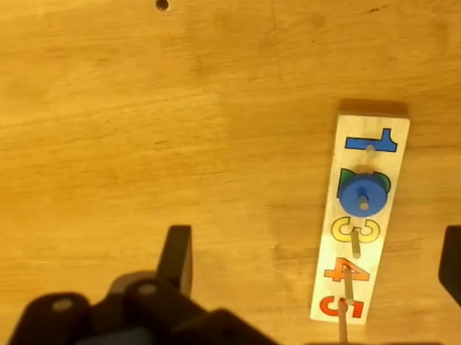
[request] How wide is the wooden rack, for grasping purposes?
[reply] Approx. 55mm.
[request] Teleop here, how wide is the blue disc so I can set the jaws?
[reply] Approx. 36mm.
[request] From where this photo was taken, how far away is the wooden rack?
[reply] Approx. 405mm.
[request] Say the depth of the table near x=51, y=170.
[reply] Approx. 433mm.
